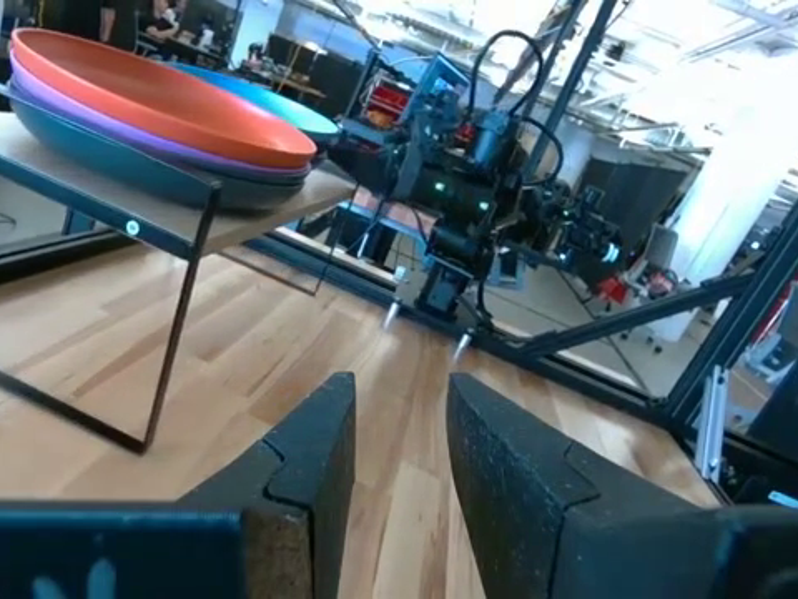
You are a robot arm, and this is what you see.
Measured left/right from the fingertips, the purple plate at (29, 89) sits eight inches left.
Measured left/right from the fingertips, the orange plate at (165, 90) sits seven inches left.
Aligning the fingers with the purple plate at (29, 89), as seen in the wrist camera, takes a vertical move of three inches up.
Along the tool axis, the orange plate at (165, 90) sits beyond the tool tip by sixteen inches.
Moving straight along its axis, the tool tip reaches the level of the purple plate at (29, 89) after ten inches.
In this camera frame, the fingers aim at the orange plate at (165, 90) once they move up.
